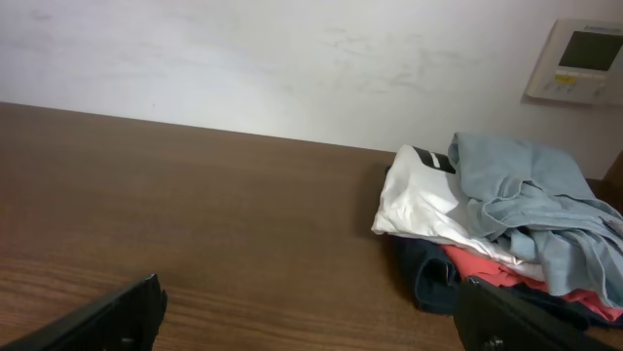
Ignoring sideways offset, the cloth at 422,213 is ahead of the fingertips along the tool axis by 0.211 metres.
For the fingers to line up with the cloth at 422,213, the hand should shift 0.117 metres right.
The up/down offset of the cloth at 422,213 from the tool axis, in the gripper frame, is 0.101 metres down.
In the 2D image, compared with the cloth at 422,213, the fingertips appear lower.
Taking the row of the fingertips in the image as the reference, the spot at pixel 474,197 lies above it.
